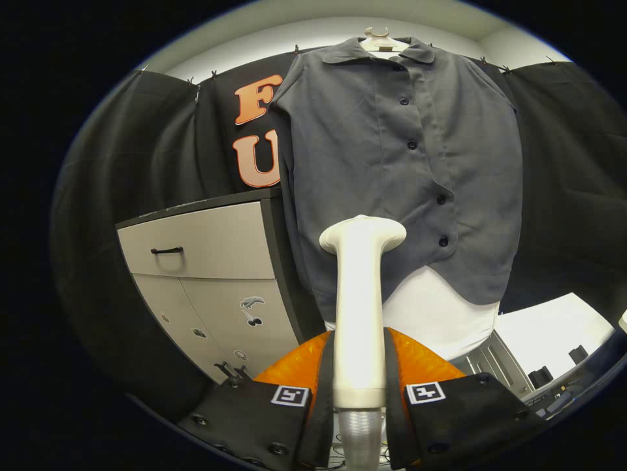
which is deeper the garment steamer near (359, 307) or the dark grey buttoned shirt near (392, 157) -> The dark grey buttoned shirt.
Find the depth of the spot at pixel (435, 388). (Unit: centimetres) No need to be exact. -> 5 cm.
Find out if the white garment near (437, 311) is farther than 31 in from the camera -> No.
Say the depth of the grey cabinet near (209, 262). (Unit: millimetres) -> 390 mm.
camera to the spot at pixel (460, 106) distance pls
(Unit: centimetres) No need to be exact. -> 25 cm.
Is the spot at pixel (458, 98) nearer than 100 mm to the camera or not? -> No.
